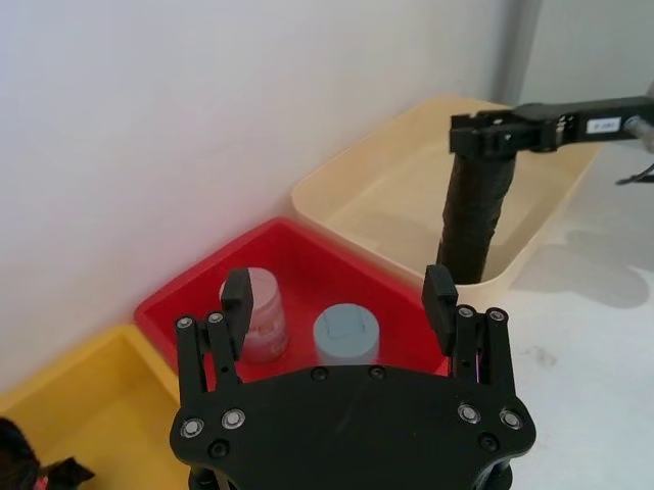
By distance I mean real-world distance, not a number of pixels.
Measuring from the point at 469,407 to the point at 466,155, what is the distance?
245 mm

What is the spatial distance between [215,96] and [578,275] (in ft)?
1.381

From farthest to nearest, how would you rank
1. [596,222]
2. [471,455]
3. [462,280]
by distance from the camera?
[596,222], [462,280], [471,455]

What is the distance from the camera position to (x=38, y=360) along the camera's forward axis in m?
0.312

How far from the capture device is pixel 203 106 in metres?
0.356

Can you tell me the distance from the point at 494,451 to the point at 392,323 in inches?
10.55

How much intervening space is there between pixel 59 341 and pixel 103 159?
0.151 metres

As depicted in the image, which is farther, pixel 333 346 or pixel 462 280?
pixel 462 280

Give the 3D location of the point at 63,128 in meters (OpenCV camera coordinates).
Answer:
(-0.180, -0.081, 0.274)

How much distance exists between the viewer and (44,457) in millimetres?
312

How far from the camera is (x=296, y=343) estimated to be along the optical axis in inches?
15.36

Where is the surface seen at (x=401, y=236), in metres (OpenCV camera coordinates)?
(0.094, -0.012, 0.504)

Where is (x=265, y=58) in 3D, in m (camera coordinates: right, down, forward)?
(-0.059, -0.183, 0.392)

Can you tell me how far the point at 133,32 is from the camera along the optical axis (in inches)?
11.44

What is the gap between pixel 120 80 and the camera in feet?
0.962

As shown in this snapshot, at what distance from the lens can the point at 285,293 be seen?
436 mm

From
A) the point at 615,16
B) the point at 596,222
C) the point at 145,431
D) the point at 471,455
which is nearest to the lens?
the point at 471,455

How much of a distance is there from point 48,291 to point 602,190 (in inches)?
25.62

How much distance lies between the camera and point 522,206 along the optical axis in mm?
531

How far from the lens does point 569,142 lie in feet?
0.978

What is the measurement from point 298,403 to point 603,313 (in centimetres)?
40.8

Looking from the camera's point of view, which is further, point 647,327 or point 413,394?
point 647,327

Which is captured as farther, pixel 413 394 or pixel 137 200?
pixel 137 200
